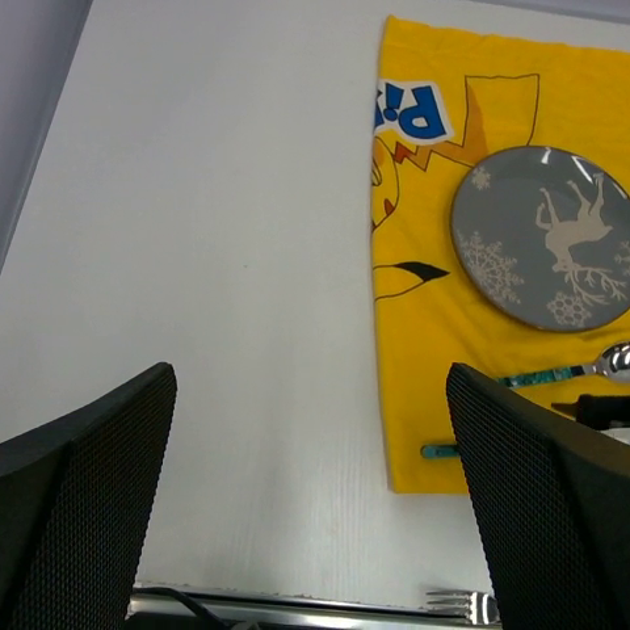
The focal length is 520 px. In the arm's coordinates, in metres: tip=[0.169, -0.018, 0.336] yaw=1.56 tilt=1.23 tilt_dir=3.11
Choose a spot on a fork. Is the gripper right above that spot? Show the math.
Fork: pixel (475, 607)
Spot straight below the gripper: (288, 465)
Offset right in the image ≈ 0.157 m
Offset up in the image ≈ -0.114 m
Image right, in the arm's axes = (cos(yaw), sin(yaw)) = (cos(1.56), sin(1.56)) = (0.011, 1.000)
Image up, in the arm's axes = (-sin(yaw), cos(yaw)) = (-1.000, 0.011)
Move = offset right × image right + offset up × image up = 0.157 × (0.011, 1.000) + (-0.114) × (-1.000, 0.011) = (0.116, 0.156) m
Target = tip + move = (0.169, -0.018) + (0.116, 0.156) = (0.285, 0.138) m
Length of the move = √(0.116² + 0.156²) = 0.194 m
Lined up (within 0.02 m)? 0.194 ≥ 0.02, so no
